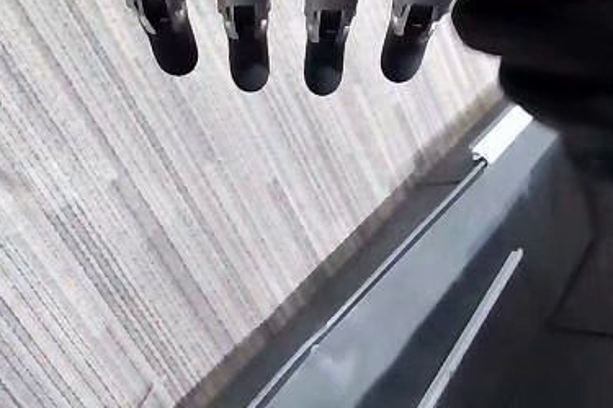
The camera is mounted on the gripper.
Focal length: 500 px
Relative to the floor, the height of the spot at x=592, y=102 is 538mm.
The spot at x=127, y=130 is 0mm above the floor.
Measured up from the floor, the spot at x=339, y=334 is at 140mm.
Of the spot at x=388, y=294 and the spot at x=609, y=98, the spot at x=609, y=98 is higher.
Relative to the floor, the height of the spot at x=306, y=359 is 136mm.
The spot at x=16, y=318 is 0mm above the floor.
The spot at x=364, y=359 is 142mm above the floor.
